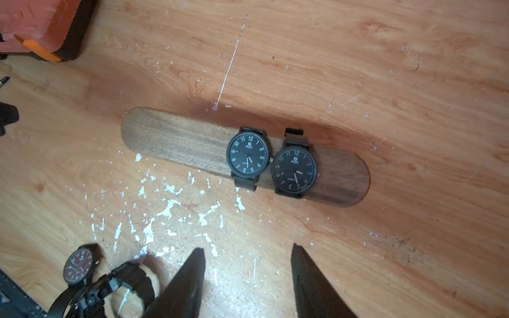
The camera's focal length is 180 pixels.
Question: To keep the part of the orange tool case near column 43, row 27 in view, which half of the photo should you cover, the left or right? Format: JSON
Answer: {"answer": "right"}

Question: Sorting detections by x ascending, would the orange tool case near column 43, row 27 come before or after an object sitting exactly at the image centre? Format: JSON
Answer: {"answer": "before"}

